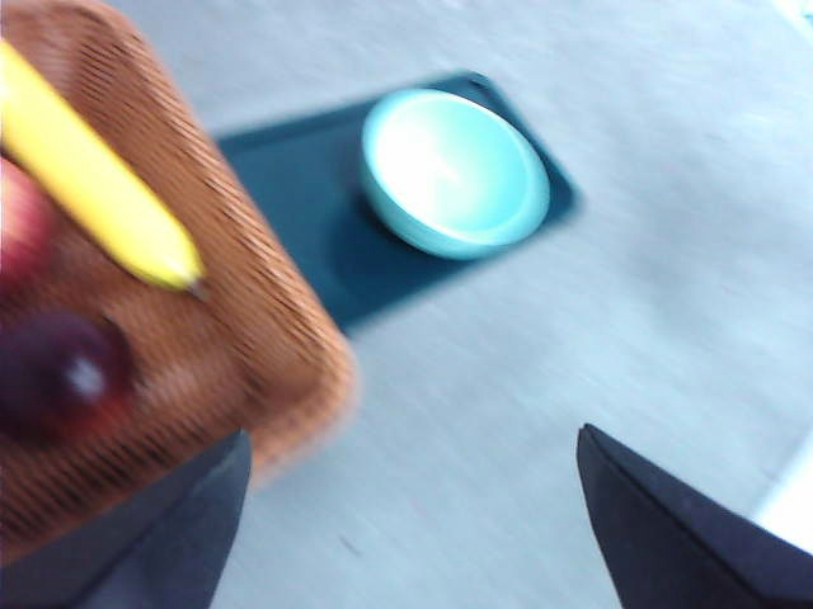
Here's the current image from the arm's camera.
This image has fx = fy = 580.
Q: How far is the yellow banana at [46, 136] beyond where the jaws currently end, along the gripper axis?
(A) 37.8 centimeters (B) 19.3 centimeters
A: (B)
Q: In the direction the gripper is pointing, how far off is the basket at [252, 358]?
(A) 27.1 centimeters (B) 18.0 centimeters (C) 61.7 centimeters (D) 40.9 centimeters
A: (B)
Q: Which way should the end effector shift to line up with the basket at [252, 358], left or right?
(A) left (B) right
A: (A)
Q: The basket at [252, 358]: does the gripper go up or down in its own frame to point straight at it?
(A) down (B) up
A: (A)
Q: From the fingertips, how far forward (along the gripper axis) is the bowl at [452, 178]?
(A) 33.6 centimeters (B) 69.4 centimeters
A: (A)
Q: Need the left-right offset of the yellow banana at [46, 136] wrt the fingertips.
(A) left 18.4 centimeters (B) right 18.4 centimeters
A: (A)
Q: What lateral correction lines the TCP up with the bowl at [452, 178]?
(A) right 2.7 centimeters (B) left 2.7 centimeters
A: (A)
